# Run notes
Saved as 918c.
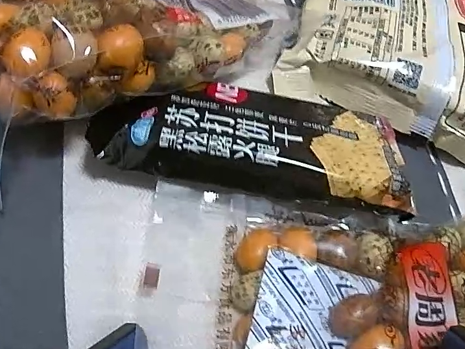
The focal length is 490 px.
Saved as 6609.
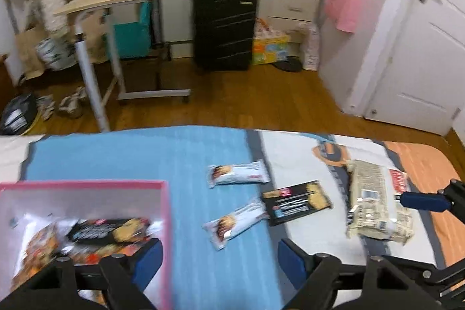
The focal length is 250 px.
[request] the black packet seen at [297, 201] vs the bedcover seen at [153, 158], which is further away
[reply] the bedcover
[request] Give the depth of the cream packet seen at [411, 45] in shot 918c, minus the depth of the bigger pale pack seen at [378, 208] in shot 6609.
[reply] -14.1 centimeters
